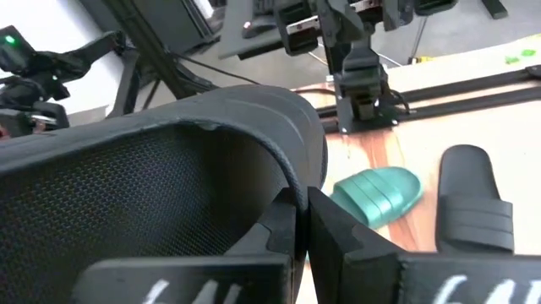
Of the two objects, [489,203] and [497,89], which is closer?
[489,203]

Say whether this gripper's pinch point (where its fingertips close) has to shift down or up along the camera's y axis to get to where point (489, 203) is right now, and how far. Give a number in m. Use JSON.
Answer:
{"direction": "down", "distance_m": 0.056}

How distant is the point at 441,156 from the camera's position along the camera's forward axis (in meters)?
0.529

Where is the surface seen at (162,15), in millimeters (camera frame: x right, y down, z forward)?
(-1157, -1399, 2792)

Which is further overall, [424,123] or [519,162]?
[424,123]

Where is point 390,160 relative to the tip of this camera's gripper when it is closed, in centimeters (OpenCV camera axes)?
(22.3, -0.3, 45.1)

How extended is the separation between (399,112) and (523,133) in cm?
21.8

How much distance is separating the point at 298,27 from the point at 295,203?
27.4 cm

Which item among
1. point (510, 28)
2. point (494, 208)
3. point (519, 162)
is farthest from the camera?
point (510, 28)

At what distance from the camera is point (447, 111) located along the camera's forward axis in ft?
1.895

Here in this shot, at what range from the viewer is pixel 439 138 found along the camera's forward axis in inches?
21.77

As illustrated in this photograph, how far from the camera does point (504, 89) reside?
0.567 m

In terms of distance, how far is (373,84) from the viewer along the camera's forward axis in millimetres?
521

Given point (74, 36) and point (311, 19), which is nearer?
point (311, 19)

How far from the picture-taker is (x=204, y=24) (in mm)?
3044

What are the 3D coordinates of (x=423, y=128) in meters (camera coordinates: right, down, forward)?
(0.313, -0.050, 0.578)

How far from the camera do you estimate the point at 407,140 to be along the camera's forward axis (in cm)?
57.3

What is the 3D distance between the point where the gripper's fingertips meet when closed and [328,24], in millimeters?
258

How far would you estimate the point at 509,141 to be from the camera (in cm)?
50.5

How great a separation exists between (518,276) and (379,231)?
19.12 inches

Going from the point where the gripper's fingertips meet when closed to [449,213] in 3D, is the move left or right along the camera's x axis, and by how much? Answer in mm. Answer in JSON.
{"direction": "right", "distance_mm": 257}

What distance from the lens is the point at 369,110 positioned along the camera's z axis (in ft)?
1.943

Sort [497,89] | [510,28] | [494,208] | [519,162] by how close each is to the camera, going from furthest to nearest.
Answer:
[510,28], [497,89], [519,162], [494,208]

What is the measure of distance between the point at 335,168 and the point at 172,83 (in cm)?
37.4

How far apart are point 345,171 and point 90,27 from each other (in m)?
2.928

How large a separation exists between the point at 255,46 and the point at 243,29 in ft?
0.349

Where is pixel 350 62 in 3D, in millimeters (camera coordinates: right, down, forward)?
(140, -169, 513)
